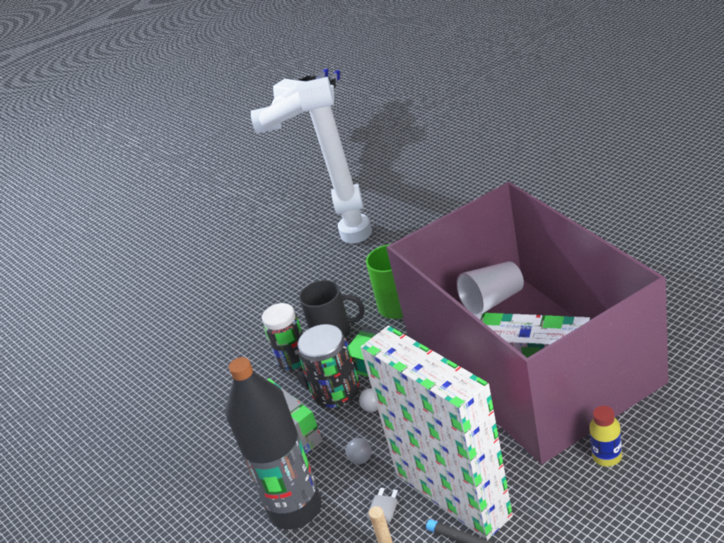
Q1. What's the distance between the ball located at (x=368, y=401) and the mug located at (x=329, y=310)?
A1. 0.21 m.

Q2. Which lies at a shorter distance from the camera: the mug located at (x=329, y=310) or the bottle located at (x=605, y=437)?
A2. The bottle.

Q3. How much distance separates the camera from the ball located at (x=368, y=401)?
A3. 1.65 m.

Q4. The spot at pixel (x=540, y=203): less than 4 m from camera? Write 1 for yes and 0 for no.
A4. 1

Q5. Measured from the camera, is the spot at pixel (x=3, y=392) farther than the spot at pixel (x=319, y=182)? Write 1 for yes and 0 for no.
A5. 0

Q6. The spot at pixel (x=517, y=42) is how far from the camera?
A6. 2.64 m.

